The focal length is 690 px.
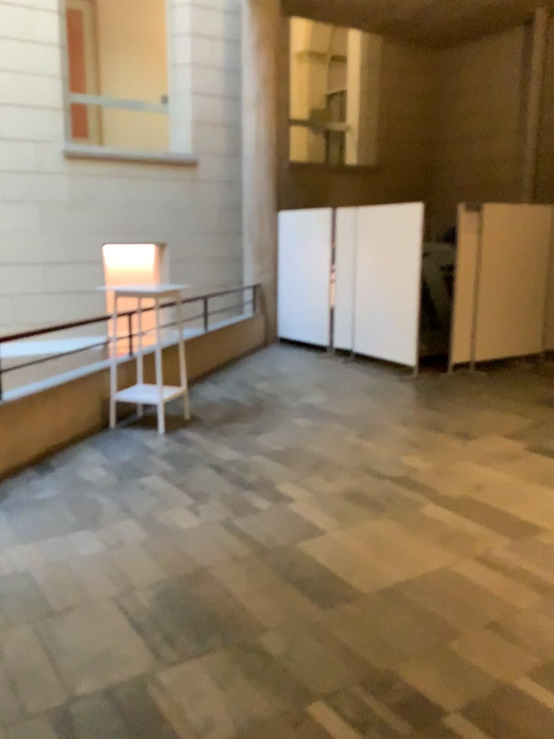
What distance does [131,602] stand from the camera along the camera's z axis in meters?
3.01

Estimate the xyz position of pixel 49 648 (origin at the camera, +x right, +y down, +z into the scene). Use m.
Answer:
(-0.89, 1.09, 2.69)

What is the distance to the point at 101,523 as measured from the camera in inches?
150

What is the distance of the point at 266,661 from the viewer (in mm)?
2623

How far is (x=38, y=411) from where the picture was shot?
15.7 feet

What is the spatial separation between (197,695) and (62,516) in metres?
1.75

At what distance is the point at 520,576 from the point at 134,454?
276cm

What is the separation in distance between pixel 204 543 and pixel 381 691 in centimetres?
138

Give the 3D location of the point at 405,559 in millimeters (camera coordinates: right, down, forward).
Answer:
(638, 947, 3428)

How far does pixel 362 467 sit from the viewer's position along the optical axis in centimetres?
468

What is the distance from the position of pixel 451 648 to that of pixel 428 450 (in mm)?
2369

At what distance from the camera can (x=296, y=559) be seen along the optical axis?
3.42 metres

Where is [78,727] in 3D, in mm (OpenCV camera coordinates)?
(-651, 1176, 2266)

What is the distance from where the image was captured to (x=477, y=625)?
2861 millimetres

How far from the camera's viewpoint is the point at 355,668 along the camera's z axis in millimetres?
2585

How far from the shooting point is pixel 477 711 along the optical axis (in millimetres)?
2359
